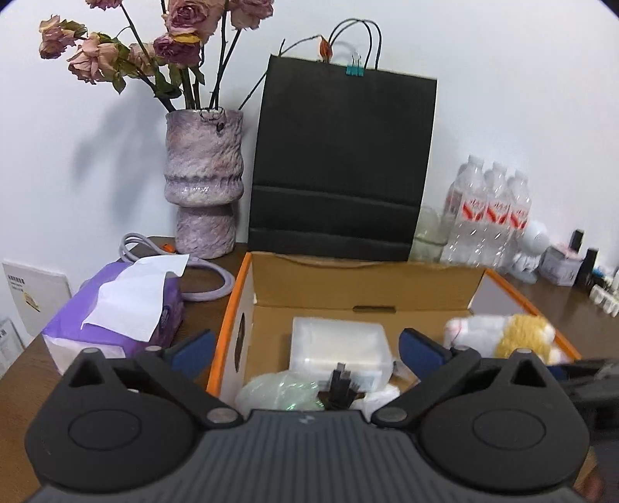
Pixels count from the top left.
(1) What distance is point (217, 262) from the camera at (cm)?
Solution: 46.0 cm
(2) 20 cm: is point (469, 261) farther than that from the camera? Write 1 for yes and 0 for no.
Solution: 1
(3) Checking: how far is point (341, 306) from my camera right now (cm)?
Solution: 36.6 cm
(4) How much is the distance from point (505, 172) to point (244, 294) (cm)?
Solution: 53.8 cm
